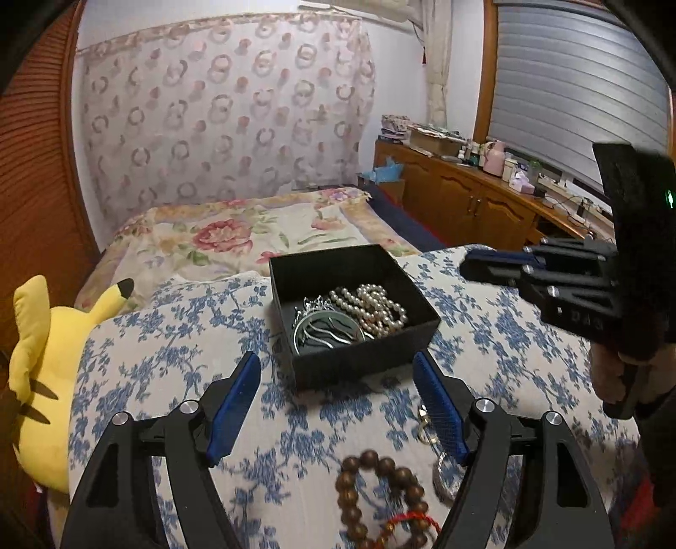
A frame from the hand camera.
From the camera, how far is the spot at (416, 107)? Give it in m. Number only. 1.869
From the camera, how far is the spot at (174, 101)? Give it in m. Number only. 1.186
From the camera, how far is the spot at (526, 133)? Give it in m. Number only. 1.190
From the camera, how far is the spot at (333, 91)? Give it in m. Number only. 1.604
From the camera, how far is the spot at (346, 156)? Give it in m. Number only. 1.994
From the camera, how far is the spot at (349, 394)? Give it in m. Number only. 0.211
